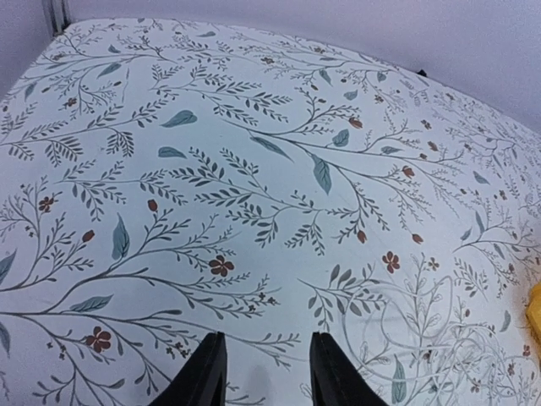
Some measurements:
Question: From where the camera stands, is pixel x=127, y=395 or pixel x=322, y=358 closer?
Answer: Pixel x=322, y=358

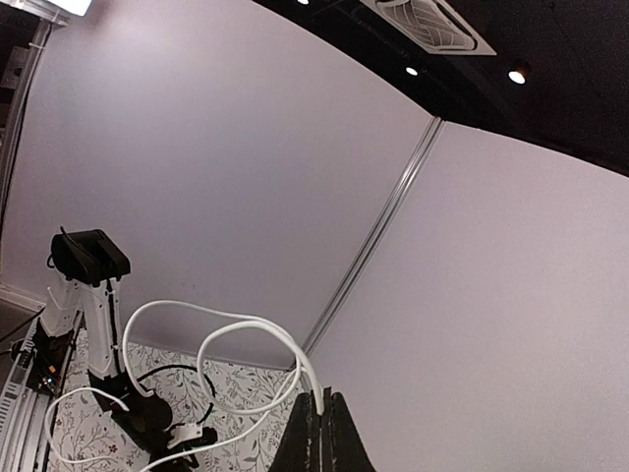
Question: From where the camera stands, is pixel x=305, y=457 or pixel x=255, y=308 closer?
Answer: Pixel x=305, y=457

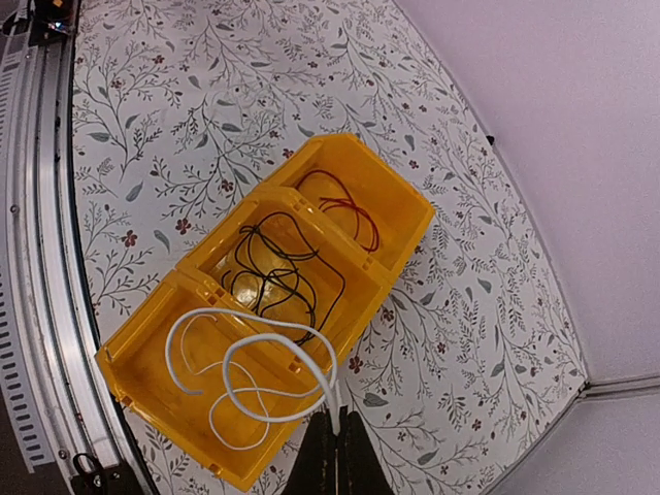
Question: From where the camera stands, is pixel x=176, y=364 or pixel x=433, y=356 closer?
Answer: Pixel x=176, y=364

